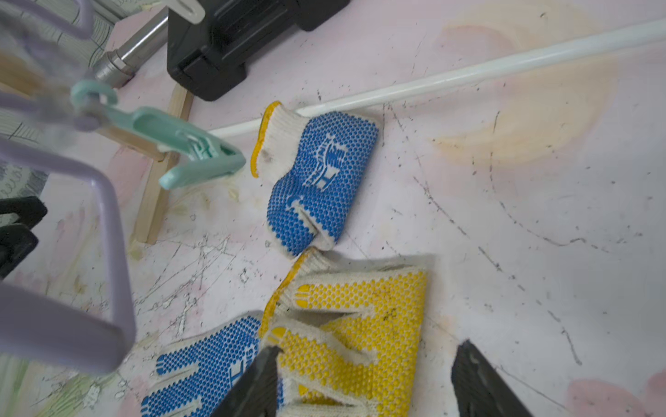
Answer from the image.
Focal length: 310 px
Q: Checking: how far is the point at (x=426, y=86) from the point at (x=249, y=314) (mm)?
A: 244 mm
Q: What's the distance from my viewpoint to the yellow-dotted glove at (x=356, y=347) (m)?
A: 0.216 m
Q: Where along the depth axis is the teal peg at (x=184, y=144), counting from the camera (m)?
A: 0.157 m
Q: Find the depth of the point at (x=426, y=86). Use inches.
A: 9.6 in
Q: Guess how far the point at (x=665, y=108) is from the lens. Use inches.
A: 6.8 in
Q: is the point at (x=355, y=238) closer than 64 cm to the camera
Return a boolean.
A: true
